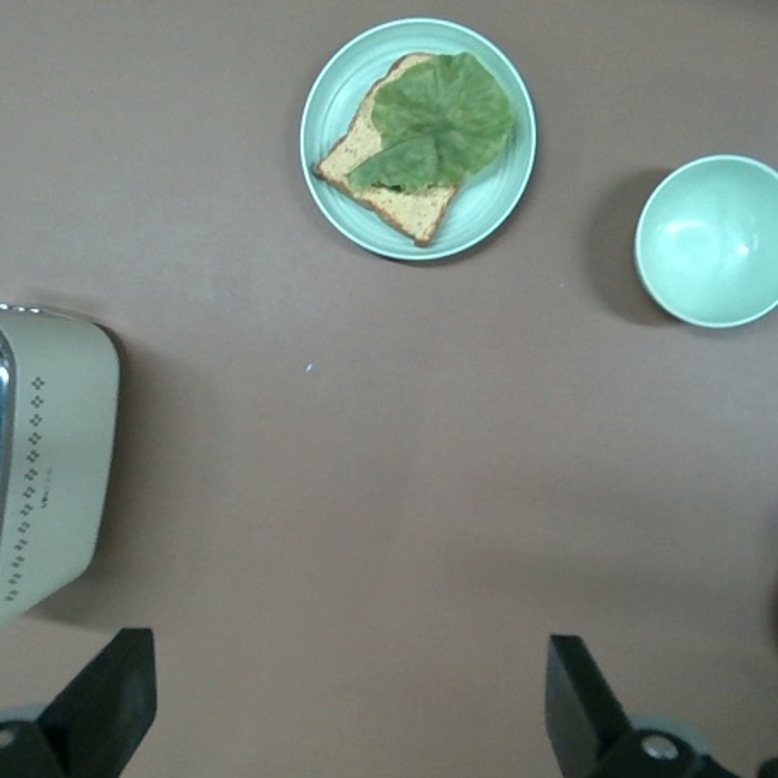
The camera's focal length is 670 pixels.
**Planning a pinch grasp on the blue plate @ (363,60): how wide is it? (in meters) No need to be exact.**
Edge to edge, the blue plate @ (363,60) spans 0.20 meters.

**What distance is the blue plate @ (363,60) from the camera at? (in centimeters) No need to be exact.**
The blue plate @ (363,60) is at a depth of 57 centimeters.

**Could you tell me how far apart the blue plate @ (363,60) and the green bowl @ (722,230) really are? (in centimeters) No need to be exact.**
In the real scene, the blue plate @ (363,60) and the green bowl @ (722,230) are separated by 34 centimeters, point to point.

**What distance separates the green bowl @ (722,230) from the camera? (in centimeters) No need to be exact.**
The z-distance from the camera to the green bowl @ (722,230) is 56 centimeters.

